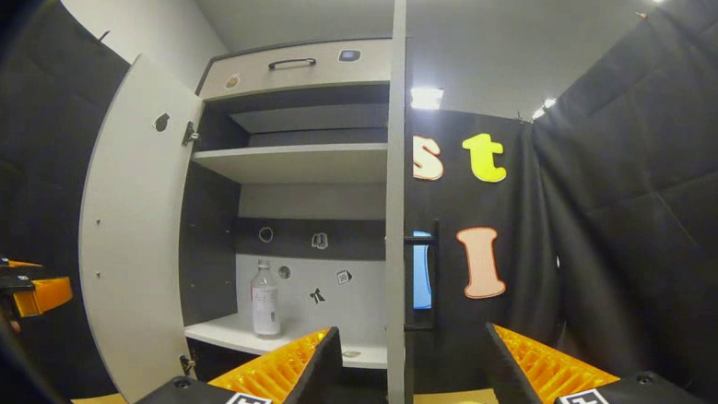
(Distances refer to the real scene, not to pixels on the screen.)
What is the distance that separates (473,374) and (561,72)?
2.523 meters

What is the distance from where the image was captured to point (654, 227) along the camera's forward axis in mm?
447

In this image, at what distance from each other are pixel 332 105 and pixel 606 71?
848 mm

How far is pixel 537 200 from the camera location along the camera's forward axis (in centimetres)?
100.0

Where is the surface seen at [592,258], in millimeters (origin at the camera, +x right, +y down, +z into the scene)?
(735, 210, 711)

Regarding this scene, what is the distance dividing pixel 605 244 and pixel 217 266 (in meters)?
1.121

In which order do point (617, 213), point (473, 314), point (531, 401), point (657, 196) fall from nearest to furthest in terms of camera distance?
point (531, 401) → point (657, 196) → point (617, 213) → point (473, 314)

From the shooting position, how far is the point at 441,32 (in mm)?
1721

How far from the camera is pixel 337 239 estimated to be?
2.546ft

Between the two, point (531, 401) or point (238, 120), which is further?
point (238, 120)

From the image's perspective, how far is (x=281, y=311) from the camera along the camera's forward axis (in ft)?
2.502

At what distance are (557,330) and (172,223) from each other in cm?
124.9

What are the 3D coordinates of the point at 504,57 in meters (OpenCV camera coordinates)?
(1.074, -1.293, 1.832)

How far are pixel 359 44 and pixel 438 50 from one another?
171.4 cm

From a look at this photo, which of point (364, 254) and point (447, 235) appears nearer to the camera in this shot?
point (364, 254)

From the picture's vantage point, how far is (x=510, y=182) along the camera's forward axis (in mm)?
1063

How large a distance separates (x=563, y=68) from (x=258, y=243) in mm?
2539

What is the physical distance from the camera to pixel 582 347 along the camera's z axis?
2.190 feet

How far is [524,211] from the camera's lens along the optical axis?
997 mm

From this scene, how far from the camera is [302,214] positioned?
0.804 meters

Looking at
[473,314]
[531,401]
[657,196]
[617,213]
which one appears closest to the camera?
[531,401]

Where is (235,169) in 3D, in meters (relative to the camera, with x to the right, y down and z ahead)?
(-0.306, -0.090, 0.679)
